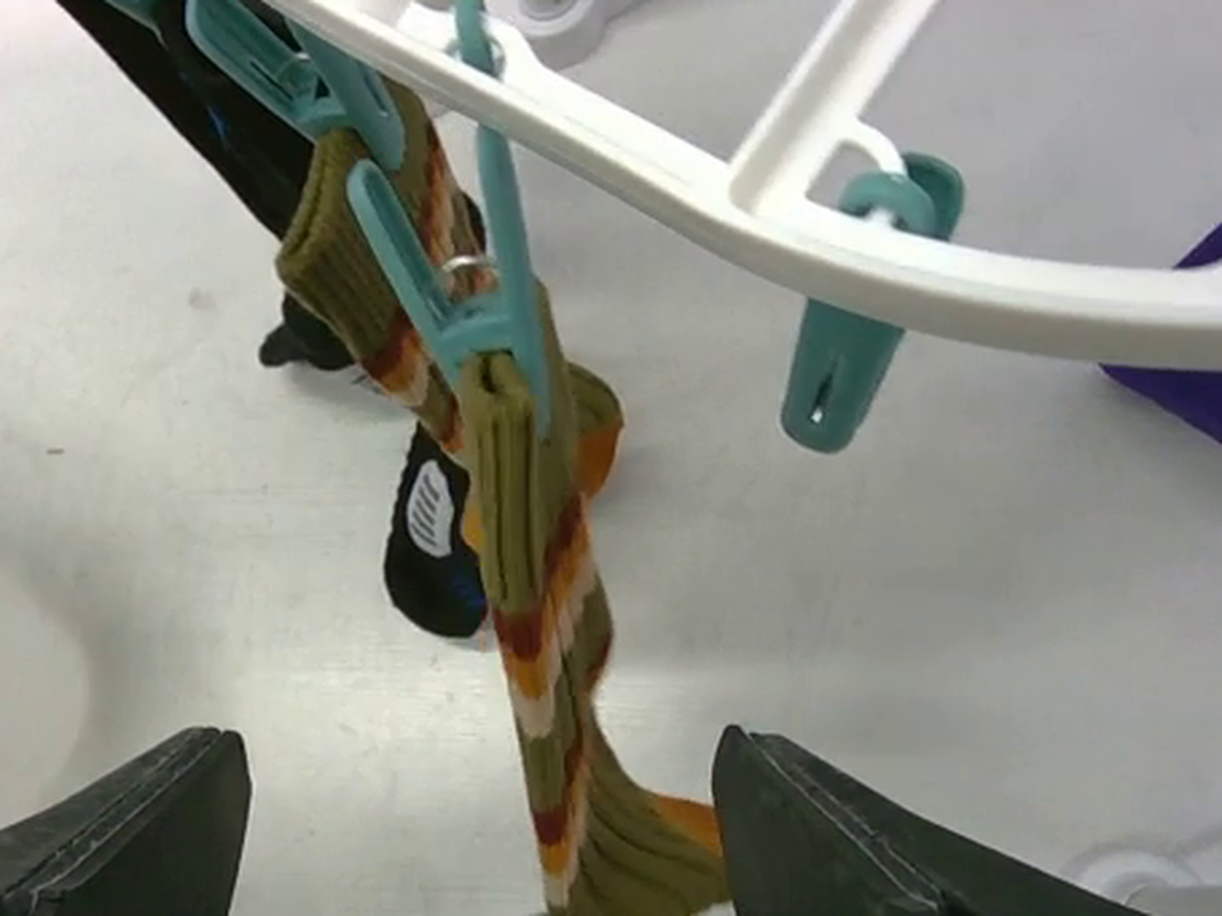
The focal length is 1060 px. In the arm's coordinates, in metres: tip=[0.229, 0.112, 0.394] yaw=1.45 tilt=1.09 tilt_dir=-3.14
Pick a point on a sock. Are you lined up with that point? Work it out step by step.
Sock: pixel (632, 863)
Where the gripper would land if it went straight down: (554, 771)
Gap right in the picture: about 0.013 m
Gap up in the picture: about -0.021 m
Picture right, in the arm's axes = (cos(yaw), sin(yaw)) = (cos(1.45), sin(1.45)) = (0.121, 0.993)
Picture up, in the arm's axes = (-sin(yaw), cos(yaw)) = (-0.993, 0.121)
Move = gap right * picture right + gap up * picture up = 0.013 * (0.121, 0.993) + (-0.021) * (-0.993, 0.121) = (0.022, 0.010) m
Goal = tip + move = (0.229, 0.112) + (0.022, 0.010) = (0.251, 0.122) m
Length of the move = sqrt(0.022^2 + 0.010^2) = 0.024 m
Lined up (within 0.02 m)? 0.024 >= 0.02, so no
